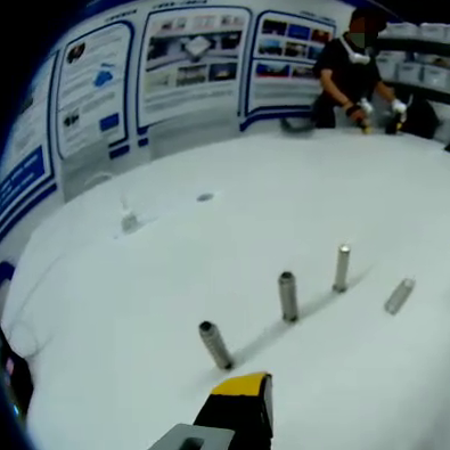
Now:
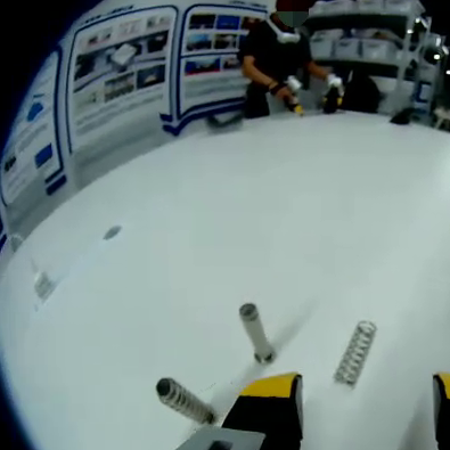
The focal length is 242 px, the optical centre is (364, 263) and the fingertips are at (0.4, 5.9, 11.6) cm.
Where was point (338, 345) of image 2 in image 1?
[387, 292]
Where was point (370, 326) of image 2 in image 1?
[410, 283]
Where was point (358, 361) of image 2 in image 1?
[400, 301]
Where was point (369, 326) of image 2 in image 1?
[409, 283]
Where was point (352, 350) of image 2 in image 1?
[396, 294]
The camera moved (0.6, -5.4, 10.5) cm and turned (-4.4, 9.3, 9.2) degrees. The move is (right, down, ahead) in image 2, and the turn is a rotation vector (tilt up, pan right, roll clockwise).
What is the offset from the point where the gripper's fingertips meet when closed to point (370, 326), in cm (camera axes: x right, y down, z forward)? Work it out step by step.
Same point in image 1: (410, 283)
Lens distortion: small
With the camera's turn undone = (410, 283) rotated by (4.4, -9.3, -9.2) degrees = (371, 260)
Shift in y = 260 - 326 = -66 px
Pixels from centre = 260 - 263 = -3 px
Depth = (focal length * move down - pixels from centre * move ahead) / shift = (242 * (-5.4) - (-3) * 10.5) / (-66) = (-1306.8 - (-31.5)) / (-66) = -1275.3 / (-66) = 19.3 cm
Right of the camera ~ 0.5 cm
Down from the camera ~ 5.2 cm
From the fingertips = (right, down, depth) - fingertips = (0.5, 5.2, 19.3) - (0.4, 5.9, 11.6) = (0.1, -0.7, 7.7) cm
Between the fingers? no
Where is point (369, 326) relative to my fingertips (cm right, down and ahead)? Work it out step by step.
Same point in image 1: (409, 283)
Lens distortion: small
With the camera's turn undone = (409, 283) rotated by (4.4, -9.3, -9.2) degrees = (370, 260)
Shift in y = 260 - 326 = -66 px
Pixels from centre = 260 - 263 = -3 px
Depth = (focal length * move down - pixels from centre * move ahead) / shift = (242 * (-5.4) - (-3) * 10.5) / (-66) = (-1306.8 - (-31.5)) / (-66) = -1275.3 / (-66) = 19.3 cm
Right of the camera ~ 0.5 cm
Down from the camera ~ 5.2 cm
From the fingertips = (right, down, depth) - fingertips = (0.5, 5.2, 19.3) - (0.4, 5.9, 11.6) = (0.1, -0.7, 7.7) cm
Between the fingers? no
